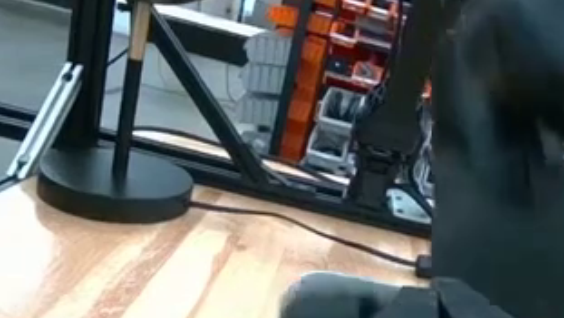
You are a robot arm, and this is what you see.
Input: how about the point at <291, 142>, is it farther than 2 m from the camera
Yes or no?
Output: yes
Input: How much further from the camera does the point at <419, 169> appear to be than the point at <399, 262>?
Output: around 0.11 m
Input: Does the gap between the lens and the point at <336, 162> exceed 0.9 m? Yes or no?
Output: yes
Input: What depth does the camera see the point at <104, 298> at?
Output: around 0.46 m
Input: What depth does the camera see the point at <363, 64> at?
Output: around 2.25 m
Input: How much distance separates the camera from the point at <243, 68>?
Output: around 2.79 m
Input: Distance of the point at <104, 298> relative to the point at <243, 68>?
Output: around 2.39 m
Input: distance from the point at <291, 142> to the point at <363, 64>?
Output: around 0.50 m
